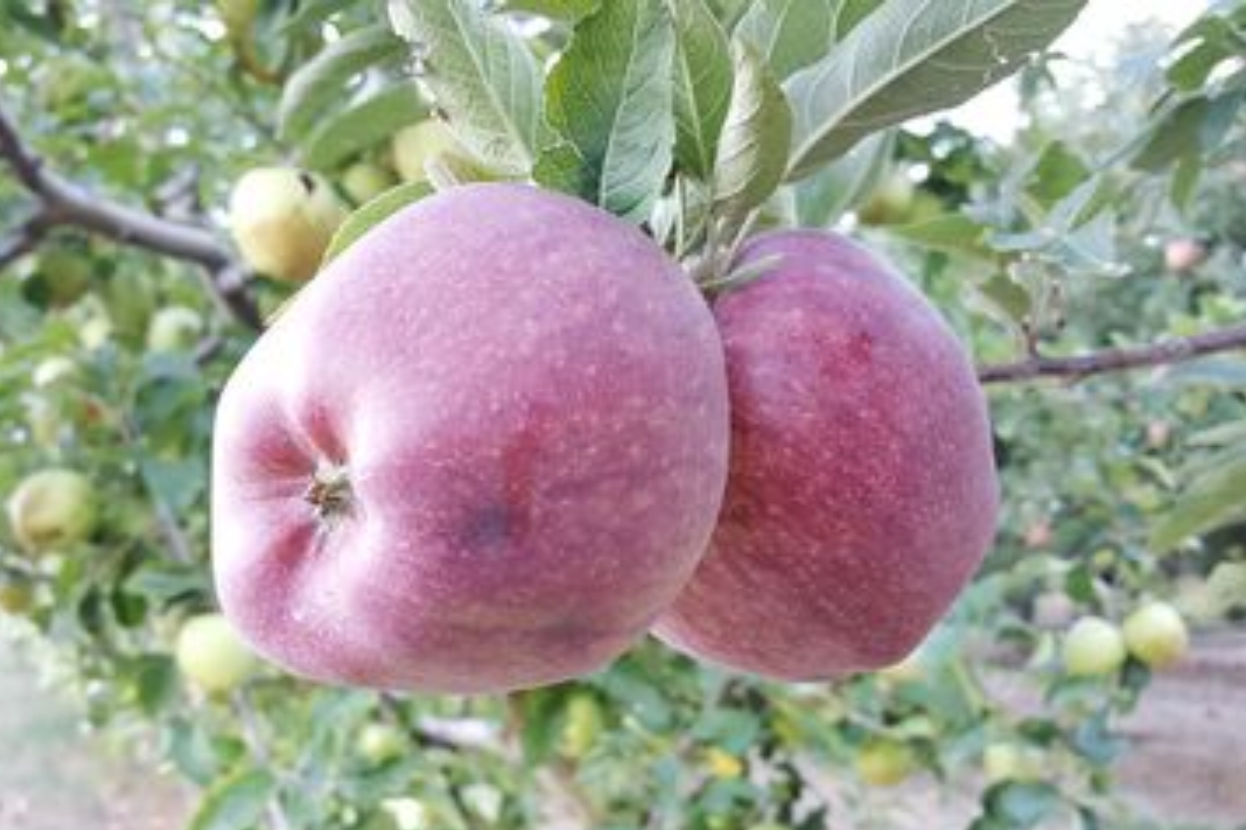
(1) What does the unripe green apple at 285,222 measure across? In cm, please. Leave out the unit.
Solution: 5.5
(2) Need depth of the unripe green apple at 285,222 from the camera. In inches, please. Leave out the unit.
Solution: 38.8
